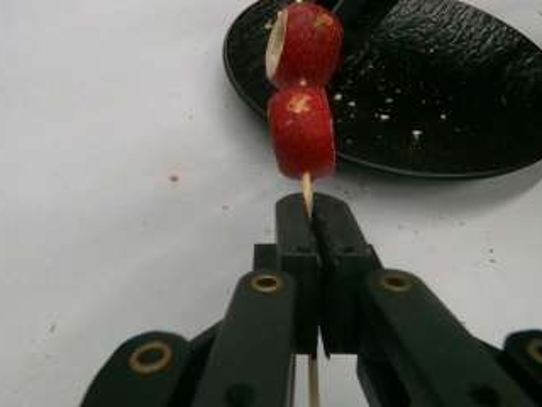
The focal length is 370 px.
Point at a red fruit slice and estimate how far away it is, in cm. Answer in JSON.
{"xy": [307, 31], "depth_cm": 10.8}
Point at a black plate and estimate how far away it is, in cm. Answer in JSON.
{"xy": [453, 107], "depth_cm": 21.8}
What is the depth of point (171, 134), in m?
0.206
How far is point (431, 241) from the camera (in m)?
0.171
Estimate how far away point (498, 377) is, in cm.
4.8
